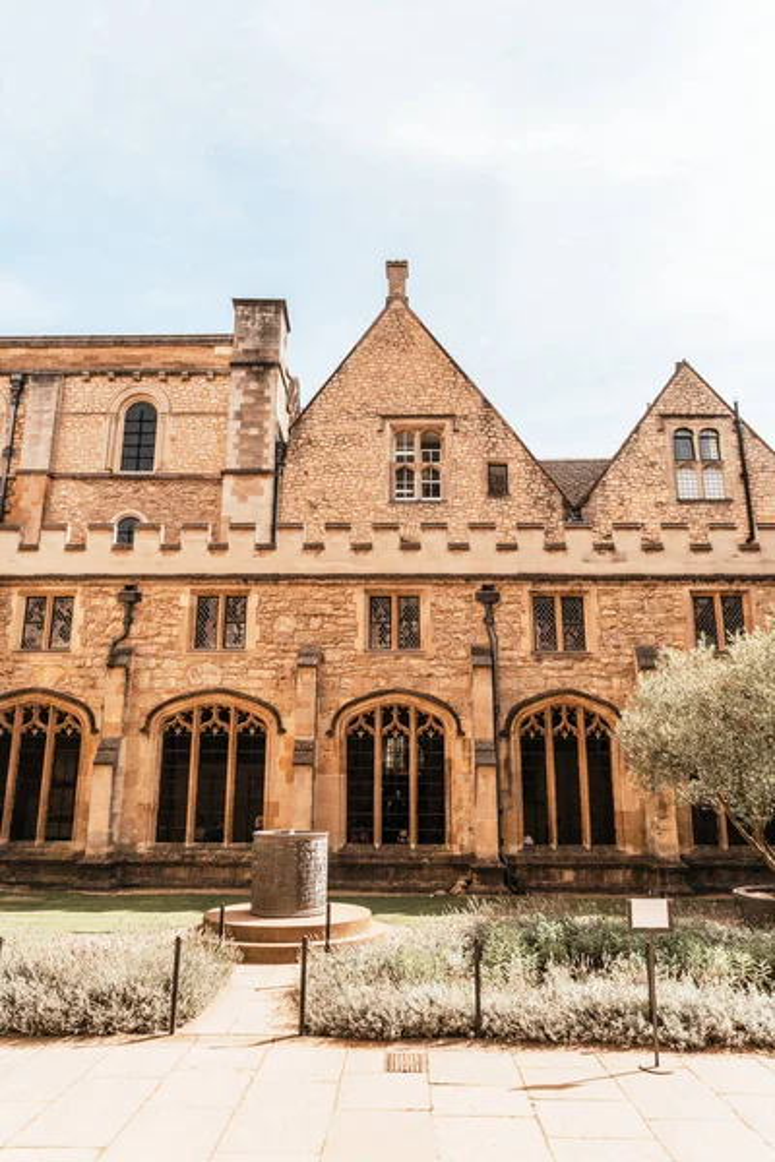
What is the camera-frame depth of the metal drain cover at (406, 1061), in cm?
615.2
